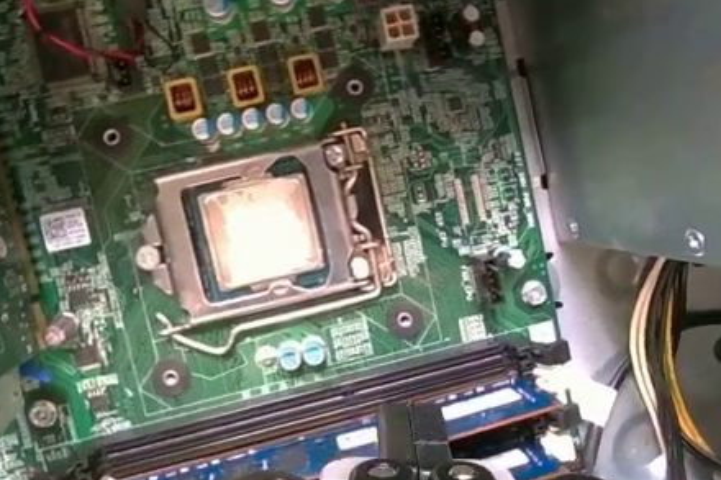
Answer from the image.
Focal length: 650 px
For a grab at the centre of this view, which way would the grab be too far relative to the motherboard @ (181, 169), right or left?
right
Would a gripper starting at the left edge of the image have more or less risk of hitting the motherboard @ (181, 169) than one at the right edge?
more
